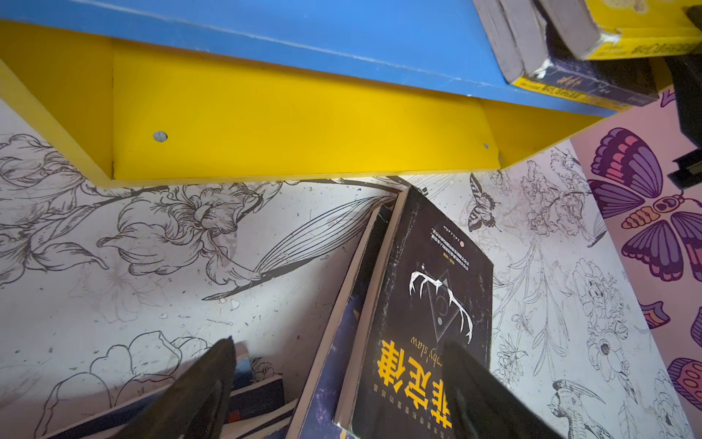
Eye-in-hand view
Input: If the picture were rotated 90 degrees to the right, would the dark portrait book at (427,305) sit above or below the yellow book at (605,29)?
Output: above
Input: To line the dark portrait book at (427,305) up horizontally with the yellow book at (605,29) in the image, which way should it slide, right or left?
Output: right
